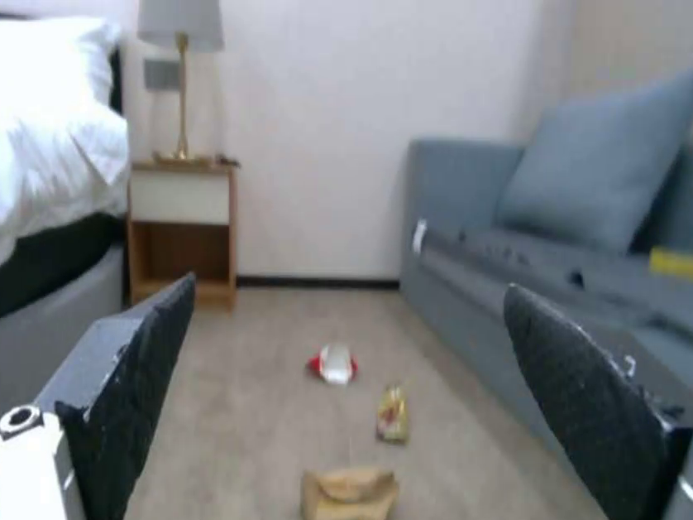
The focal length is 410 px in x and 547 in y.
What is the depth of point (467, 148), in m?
1.851
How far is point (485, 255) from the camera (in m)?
1.216
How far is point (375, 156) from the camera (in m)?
1.950
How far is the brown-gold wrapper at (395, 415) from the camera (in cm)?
103.2
